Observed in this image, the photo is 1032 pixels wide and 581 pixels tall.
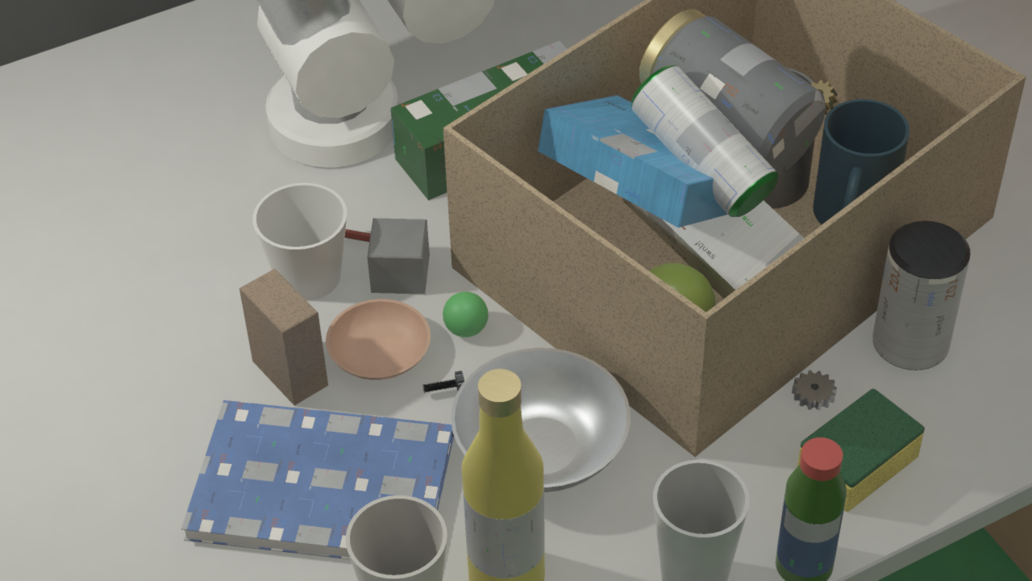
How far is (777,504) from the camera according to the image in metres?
1.534

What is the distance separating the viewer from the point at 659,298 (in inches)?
58.21

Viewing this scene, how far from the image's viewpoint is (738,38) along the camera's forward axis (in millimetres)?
1635

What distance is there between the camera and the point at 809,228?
1.741 metres

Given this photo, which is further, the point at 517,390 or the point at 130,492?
the point at 130,492

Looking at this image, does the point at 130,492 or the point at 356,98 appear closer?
the point at 130,492

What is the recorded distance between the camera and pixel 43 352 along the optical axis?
5.445ft

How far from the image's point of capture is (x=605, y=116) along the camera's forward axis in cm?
165.6

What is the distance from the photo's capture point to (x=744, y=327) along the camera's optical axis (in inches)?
59.04

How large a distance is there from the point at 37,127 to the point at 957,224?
0.881 m

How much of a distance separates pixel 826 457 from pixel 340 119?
635 millimetres

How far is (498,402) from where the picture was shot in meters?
1.313

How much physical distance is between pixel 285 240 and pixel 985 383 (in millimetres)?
625

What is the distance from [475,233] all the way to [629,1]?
0.437 metres

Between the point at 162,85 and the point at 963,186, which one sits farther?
the point at 162,85

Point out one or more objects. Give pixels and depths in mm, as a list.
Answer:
- bowl (378, 339): 1657 mm
- box (627, 160): 1589 mm

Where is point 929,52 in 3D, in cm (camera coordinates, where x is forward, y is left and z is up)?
(169.3, -36.7, 21.1)

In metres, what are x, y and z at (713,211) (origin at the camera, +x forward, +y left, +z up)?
(1.586, -0.165, 0.065)
